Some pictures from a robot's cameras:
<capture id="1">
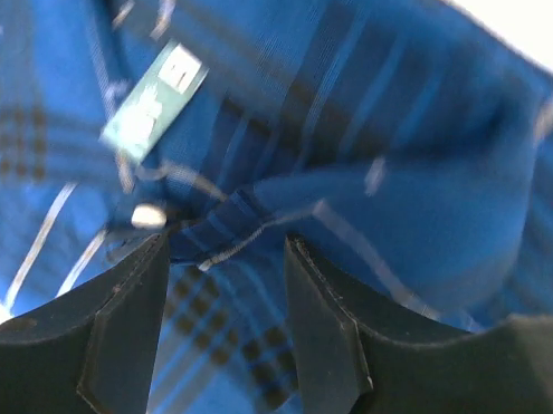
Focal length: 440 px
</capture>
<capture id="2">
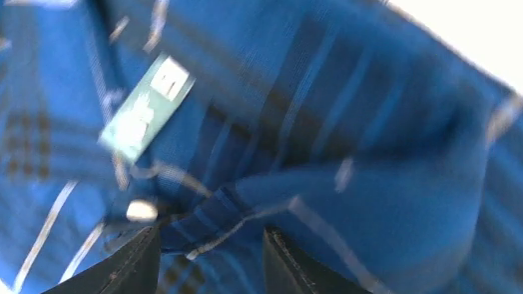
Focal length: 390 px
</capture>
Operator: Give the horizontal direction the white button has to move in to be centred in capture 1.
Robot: Right.
